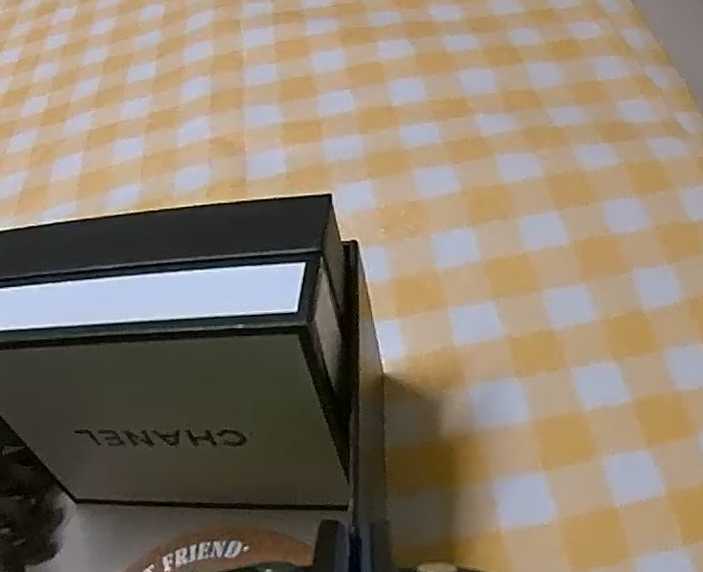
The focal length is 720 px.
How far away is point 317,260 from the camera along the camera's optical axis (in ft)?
0.580

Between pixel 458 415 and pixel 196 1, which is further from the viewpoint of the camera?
pixel 196 1

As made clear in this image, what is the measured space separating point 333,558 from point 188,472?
4.63 inches

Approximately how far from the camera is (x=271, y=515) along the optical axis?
227 millimetres

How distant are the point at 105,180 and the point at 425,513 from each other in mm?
248

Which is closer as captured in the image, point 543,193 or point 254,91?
point 543,193

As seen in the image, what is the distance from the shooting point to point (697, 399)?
0.773ft

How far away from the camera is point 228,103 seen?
386mm

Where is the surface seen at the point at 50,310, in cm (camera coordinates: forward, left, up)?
(18.1, 8.1, -0.5)

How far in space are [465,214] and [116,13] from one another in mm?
328

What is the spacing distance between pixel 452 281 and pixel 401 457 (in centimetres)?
8.0

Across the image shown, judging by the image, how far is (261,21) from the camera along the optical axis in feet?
1.425

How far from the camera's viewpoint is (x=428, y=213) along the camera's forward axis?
313mm

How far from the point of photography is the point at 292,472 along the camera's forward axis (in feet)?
0.690

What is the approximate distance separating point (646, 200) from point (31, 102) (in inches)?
14.77

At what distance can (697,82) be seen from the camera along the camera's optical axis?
0.361 metres

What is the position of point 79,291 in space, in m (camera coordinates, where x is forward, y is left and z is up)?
(0.184, 0.073, 0.000)

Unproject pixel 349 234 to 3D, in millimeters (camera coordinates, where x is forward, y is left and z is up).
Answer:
(311, 1, 22)

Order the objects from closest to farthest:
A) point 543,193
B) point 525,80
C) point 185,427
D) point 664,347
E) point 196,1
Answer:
point 185,427
point 664,347
point 543,193
point 525,80
point 196,1

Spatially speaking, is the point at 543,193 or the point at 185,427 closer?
the point at 185,427

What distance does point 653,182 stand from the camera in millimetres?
306

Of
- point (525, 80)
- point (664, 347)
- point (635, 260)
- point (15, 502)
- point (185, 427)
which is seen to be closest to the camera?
point (185, 427)

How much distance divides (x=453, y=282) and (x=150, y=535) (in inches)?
5.98
